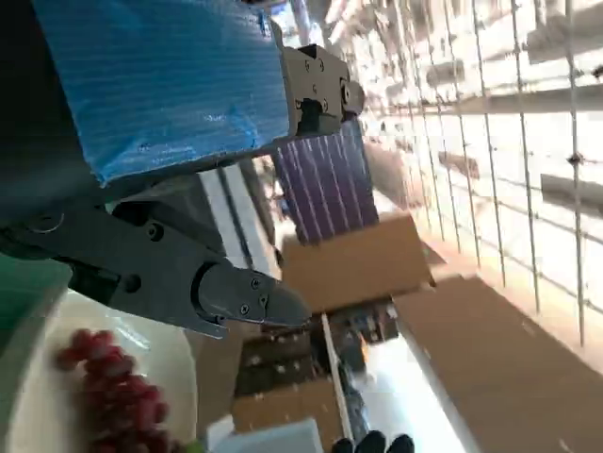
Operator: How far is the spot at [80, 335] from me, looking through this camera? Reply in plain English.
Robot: By my estimate, the spot at [80, 335] is 12.5 in from the camera.
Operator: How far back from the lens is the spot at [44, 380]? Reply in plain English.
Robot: Along the camera's viewing axis, the spot at [44, 380] is 11.1 in out.
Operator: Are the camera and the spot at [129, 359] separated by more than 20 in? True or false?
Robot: False.
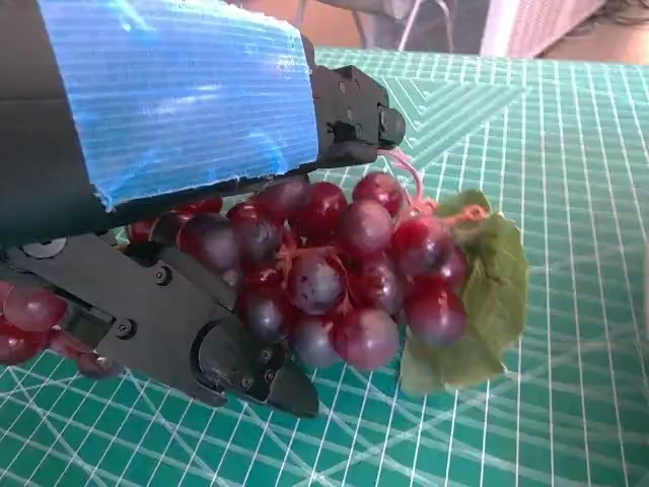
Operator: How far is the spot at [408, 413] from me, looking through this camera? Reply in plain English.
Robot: By my estimate, the spot at [408, 413] is 5.8 in from the camera.
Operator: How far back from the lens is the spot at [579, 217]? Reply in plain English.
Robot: Along the camera's viewing axis, the spot at [579, 217] is 7.2 in out.
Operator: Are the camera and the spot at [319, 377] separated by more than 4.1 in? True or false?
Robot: True.
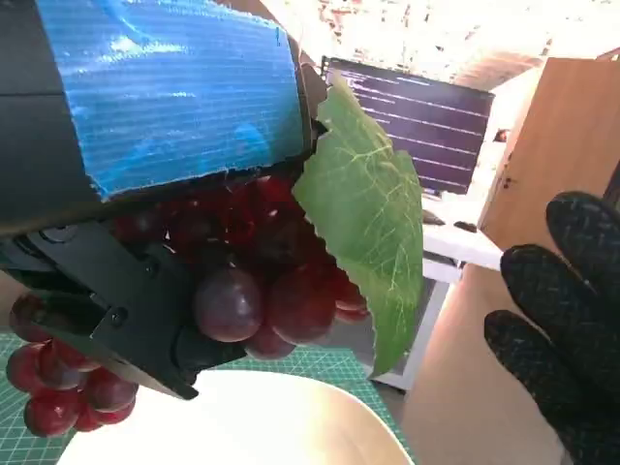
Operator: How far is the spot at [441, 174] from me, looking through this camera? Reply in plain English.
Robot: By my estimate, the spot at [441, 174] is 55.1 in from the camera.
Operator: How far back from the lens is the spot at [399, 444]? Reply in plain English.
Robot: Along the camera's viewing axis, the spot at [399, 444] is 11.6 in out.
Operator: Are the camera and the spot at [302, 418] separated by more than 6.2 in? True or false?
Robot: True.
